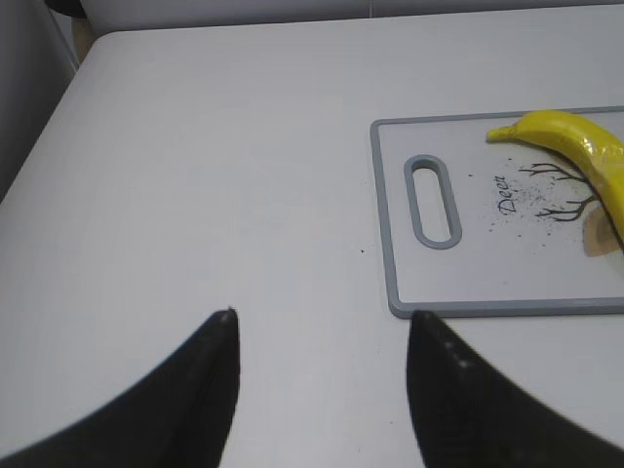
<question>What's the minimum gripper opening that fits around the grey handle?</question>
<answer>4.1 centimetres</answer>
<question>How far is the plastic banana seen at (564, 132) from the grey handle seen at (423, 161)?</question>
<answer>12.6 centimetres</answer>
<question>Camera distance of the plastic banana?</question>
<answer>44.1 centimetres</answer>
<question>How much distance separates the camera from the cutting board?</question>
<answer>42.0 centimetres</answer>
